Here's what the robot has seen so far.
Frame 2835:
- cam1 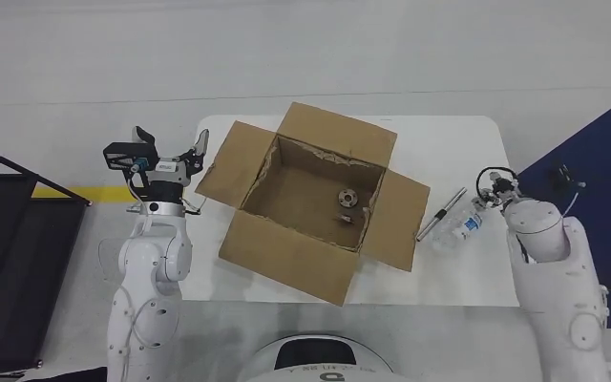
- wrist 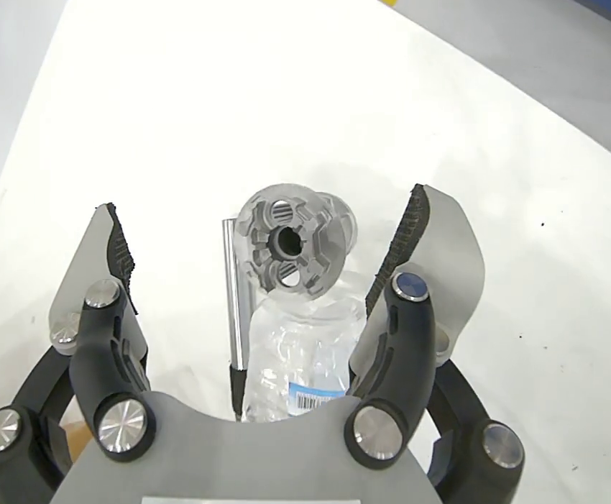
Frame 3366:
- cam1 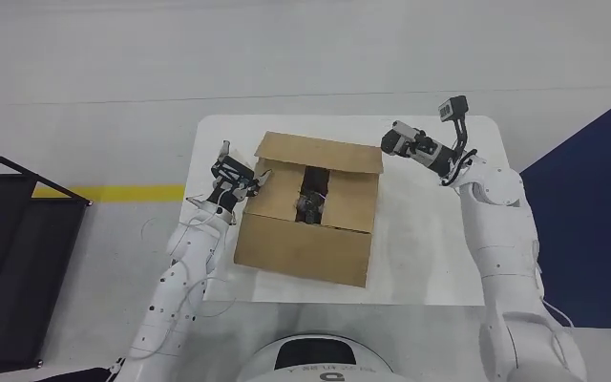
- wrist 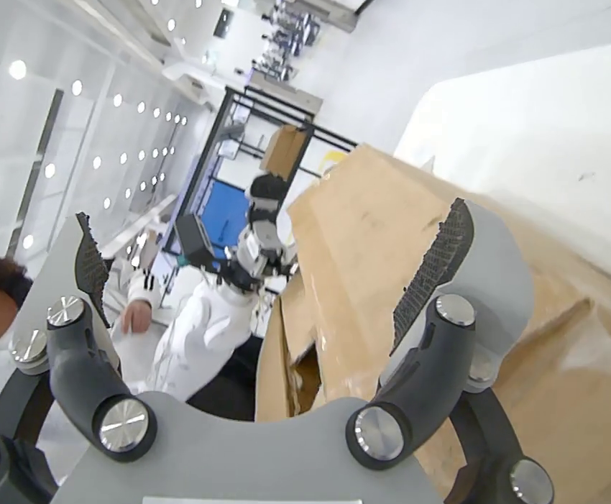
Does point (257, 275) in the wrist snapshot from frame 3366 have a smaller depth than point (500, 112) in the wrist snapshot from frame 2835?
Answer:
No
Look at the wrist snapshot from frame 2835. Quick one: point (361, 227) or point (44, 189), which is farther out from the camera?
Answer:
point (44, 189)
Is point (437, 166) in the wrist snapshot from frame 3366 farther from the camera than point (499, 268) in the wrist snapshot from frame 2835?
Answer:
Yes
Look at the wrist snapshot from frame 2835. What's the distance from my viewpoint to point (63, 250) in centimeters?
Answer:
33
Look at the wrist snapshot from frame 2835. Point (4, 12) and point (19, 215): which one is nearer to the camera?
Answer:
point (19, 215)
